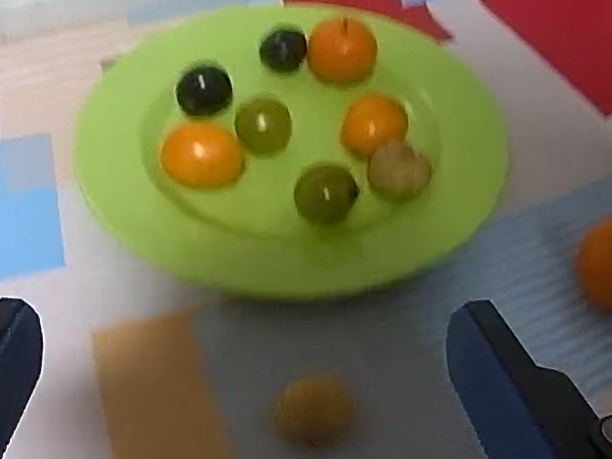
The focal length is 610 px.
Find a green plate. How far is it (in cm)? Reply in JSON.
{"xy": [242, 239], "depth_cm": 25.8}
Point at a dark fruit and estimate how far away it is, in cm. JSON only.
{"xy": [203, 91], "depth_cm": 31.9}
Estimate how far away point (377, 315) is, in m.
0.239
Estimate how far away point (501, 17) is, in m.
0.410
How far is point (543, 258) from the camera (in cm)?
25.4
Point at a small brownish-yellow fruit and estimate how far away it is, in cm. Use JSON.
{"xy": [314, 410], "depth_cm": 18.9}
